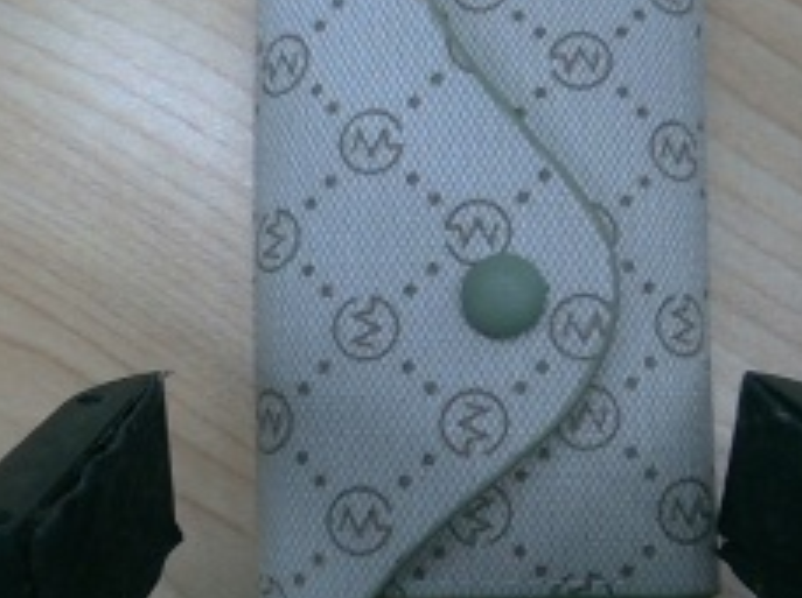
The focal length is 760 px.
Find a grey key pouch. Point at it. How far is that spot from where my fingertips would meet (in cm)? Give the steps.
Where the fingertips would meet: pixel (444, 411), depth ~ 11.2 cm
Grey key pouch: pixel (485, 278), depth ~ 9.4 cm
Forward = object depth - fingertip depth = 9.4 - 11.2 = -1.8 cm
Right of the fingertips ~ 0.4 cm
Down from the fingertips ~ -1.7 cm
Distance = sqrt(forward**2 + right**2 + down**2) = sqrt((-1.8)**2 + 0.4**2 + (-1.7)**2) = 2.5 cm
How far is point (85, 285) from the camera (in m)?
0.125
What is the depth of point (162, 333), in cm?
12.4
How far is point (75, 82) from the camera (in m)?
0.127
